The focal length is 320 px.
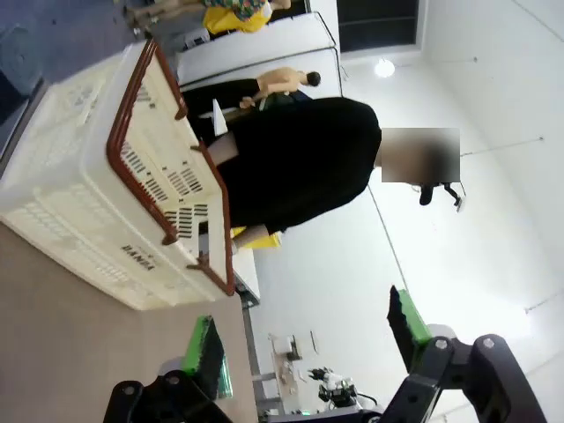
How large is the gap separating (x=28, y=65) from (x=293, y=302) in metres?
4.284

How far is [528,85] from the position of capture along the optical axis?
10.473ft

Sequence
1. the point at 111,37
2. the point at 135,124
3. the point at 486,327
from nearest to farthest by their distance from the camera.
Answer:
the point at 135,124 → the point at 111,37 → the point at 486,327

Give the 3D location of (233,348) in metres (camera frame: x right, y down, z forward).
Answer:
(-0.182, 0.482, 1.099)

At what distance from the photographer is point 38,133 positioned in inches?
12.31

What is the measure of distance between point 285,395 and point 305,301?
2.091 meters

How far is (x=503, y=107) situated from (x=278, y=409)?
5.053 meters

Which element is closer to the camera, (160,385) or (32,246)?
(160,385)

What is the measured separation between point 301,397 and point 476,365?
13.269ft

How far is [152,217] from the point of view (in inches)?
12.90

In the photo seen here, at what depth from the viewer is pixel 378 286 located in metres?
4.412

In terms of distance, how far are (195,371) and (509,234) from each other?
5.424m

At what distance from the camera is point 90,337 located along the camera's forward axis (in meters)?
0.411

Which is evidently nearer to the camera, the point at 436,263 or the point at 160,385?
the point at 160,385

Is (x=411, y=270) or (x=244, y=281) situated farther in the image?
(x=411, y=270)

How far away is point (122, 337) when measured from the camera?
0.496m

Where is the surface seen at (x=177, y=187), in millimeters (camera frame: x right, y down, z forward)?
(-224, -64, 654)

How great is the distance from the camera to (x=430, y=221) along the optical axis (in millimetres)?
4628

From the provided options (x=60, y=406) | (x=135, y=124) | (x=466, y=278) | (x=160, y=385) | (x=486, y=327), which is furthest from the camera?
(x=466, y=278)

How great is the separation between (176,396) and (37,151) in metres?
0.352

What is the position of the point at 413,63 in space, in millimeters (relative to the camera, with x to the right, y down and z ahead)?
(2591, -3052, 5441)

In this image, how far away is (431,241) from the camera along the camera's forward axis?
14.754ft

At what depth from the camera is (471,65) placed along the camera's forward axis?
13.830ft
